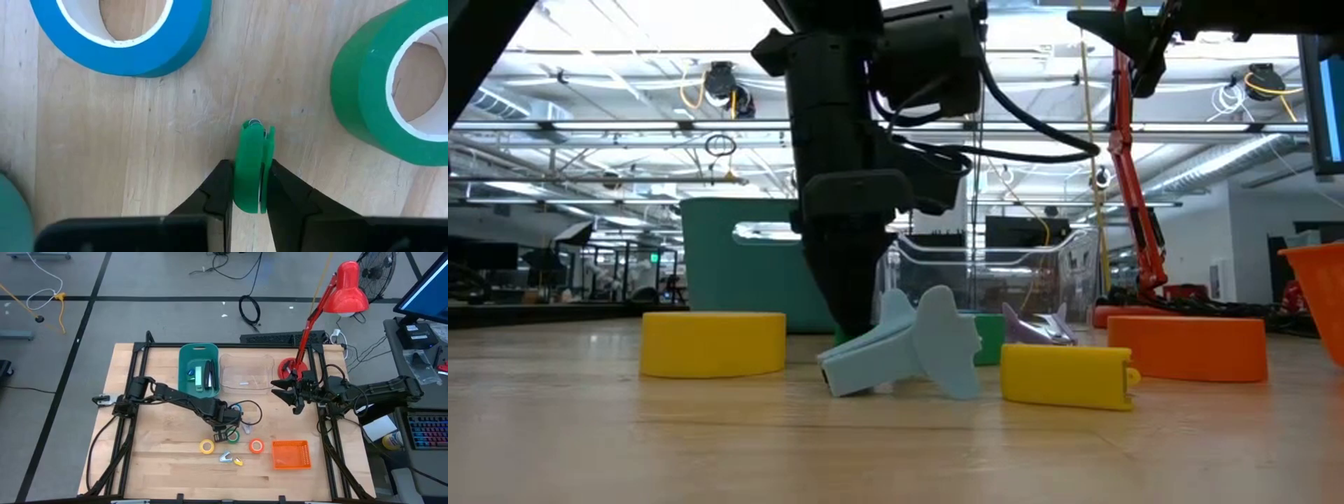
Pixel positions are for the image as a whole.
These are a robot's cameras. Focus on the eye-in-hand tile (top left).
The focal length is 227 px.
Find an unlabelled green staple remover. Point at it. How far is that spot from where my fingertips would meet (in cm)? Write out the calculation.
Where the fingertips would meet: at (246, 167), depth ≈ 11.0 cm
Unlabelled green staple remover: at (250, 168), depth ≈ 9.0 cm
Forward = object depth - fingertip depth = 9.0 - 11.0 = -2.0 cm
Right of the fingertips ≈ 0.0 cm
Down from the fingertips ≈ -0.3 cm
Distance = √(forward² + right² + down²) = √((-2.0)² + 0.0² + (-0.3)²) = 2.0 cm
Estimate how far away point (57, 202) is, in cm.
11.4
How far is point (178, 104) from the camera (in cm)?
9.9
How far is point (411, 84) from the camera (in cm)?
9.3
